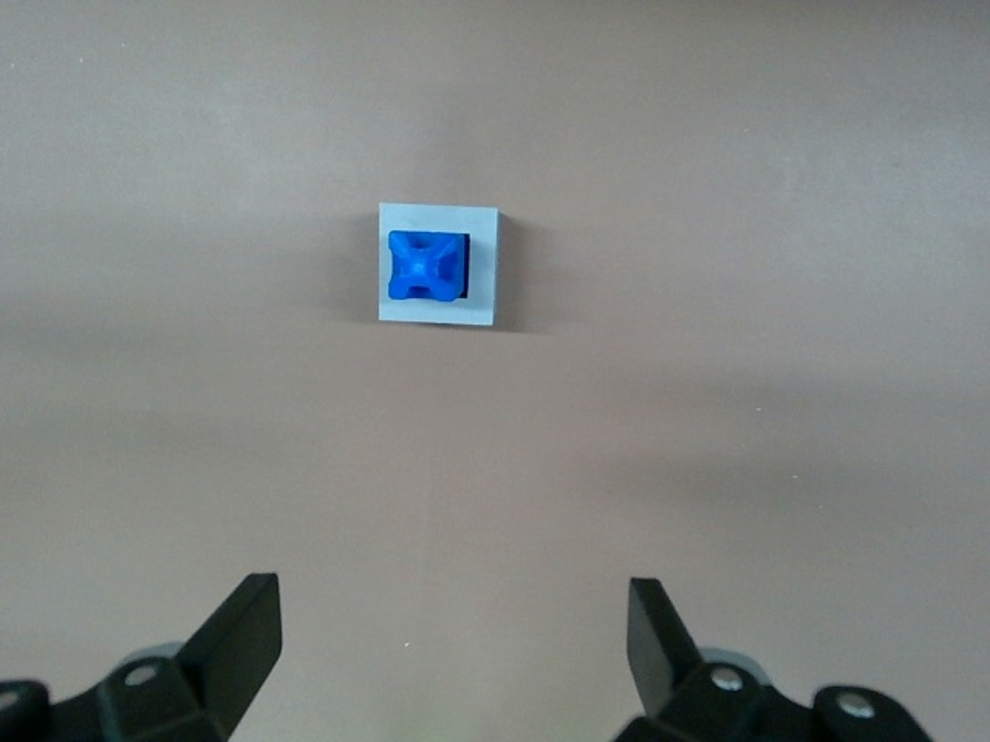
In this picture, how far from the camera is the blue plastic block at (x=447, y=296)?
Estimated at 45.2 cm.

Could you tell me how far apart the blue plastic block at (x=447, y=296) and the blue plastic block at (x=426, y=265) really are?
About 2.9 cm apart.

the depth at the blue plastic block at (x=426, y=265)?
Around 44.0 cm.

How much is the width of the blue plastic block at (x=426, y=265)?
The blue plastic block at (x=426, y=265): about 5.4 cm.

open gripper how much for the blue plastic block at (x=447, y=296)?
It measures about 9.2 cm.

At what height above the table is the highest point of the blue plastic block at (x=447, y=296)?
Its top is 10.0 cm up.

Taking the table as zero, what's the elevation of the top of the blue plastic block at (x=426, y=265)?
Its top is 10.3 cm up.

